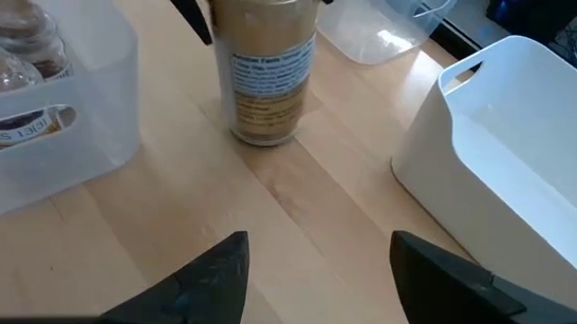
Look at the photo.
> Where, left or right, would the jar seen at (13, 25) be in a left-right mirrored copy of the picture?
Right.
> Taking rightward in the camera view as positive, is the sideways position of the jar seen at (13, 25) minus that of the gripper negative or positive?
Negative.
